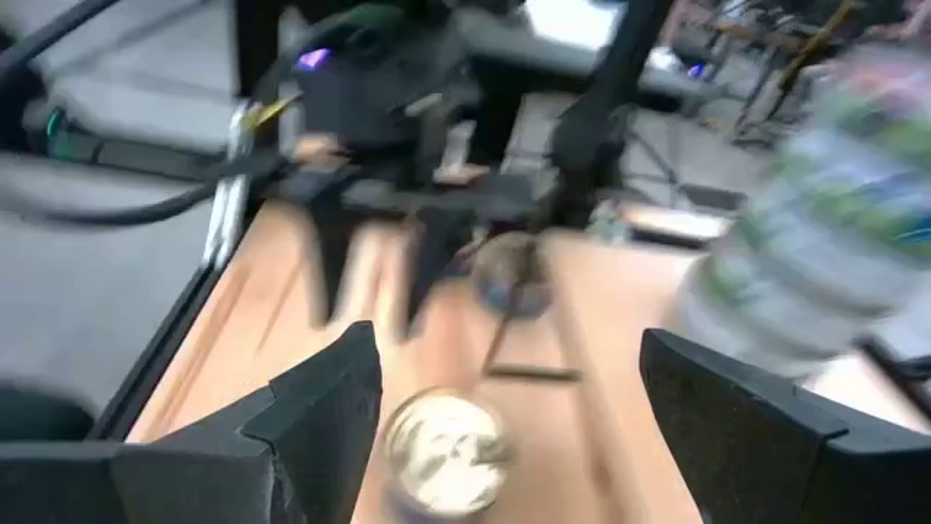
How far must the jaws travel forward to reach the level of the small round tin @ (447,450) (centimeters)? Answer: about 13.4 centimeters
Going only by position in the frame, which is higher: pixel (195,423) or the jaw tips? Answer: the jaw tips
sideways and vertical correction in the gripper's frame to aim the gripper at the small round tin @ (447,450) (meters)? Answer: left: 0.026 meters, then down: 0.151 meters
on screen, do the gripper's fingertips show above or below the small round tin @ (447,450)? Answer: above
